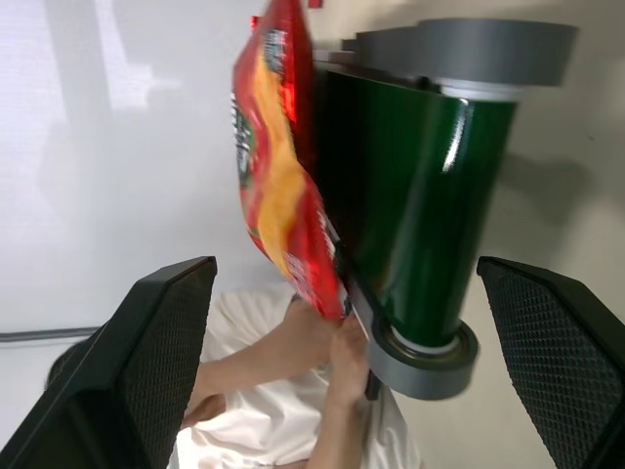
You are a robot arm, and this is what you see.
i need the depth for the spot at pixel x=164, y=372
71 mm.

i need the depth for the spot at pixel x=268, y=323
808 mm.

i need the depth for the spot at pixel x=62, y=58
694 mm.

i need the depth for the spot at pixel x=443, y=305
106 mm.

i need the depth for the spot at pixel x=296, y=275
156 mm.

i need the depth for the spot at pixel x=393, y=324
119 mm.

